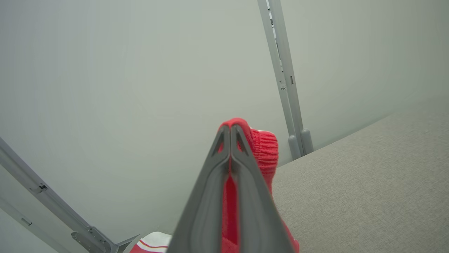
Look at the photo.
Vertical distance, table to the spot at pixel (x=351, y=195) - 0.0 centimeters.
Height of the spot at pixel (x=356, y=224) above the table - 0.0 centimeters.
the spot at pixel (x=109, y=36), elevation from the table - 49.8 centimeters.
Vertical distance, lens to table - 32.9 centimeters.
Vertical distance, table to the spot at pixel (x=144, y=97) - 29.2 centimeters.
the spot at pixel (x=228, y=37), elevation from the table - 37.0 centimeters.
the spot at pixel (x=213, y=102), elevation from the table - 18.0 centimeters.
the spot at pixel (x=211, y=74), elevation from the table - 27.8 centimeters.
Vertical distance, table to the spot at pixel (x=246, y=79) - 21.2 centimeters.
